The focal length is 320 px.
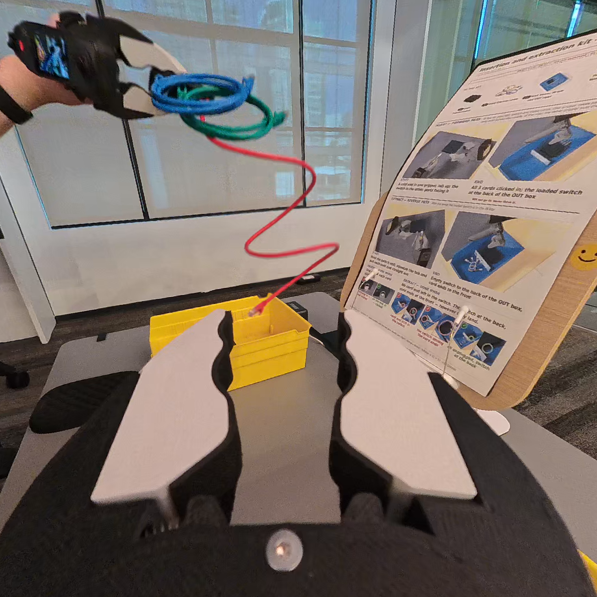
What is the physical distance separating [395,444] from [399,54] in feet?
13.038

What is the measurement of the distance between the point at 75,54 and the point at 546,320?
0.531m

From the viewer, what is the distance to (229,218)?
3072 millimetres

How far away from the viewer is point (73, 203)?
8.347 feet

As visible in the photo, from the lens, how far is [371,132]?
3.452 metres

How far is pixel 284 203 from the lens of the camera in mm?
3340

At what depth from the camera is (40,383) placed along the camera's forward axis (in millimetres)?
1810

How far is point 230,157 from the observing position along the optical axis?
299.2 cm

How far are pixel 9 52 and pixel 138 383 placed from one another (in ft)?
10.674

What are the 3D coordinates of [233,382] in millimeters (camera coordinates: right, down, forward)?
(-124, 162, 583)

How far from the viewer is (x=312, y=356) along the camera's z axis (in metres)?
0.699

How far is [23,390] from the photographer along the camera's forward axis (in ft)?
5.753

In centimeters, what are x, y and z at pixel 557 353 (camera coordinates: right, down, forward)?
(162.5, 36.1, 203.1)

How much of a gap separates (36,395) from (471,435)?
2.287 meters

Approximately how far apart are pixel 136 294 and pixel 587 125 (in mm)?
3102

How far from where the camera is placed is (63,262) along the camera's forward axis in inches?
100.98

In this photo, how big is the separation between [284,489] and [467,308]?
12.78 inches

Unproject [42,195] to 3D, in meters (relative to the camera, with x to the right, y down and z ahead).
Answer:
(-1.957, -0.774, 2.444)
